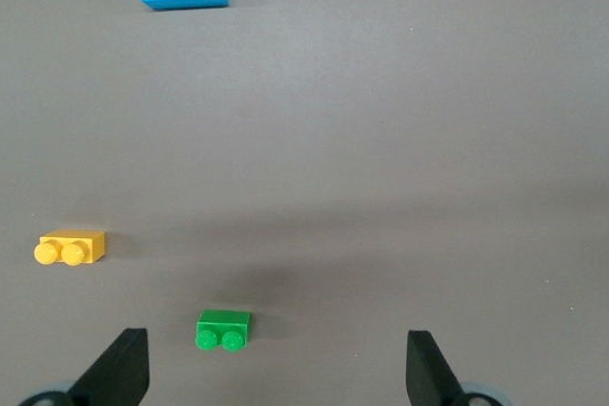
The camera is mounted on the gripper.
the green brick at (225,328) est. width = 6 centimeters
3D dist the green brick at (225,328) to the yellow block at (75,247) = 20 centimeters
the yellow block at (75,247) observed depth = 52 centimeters
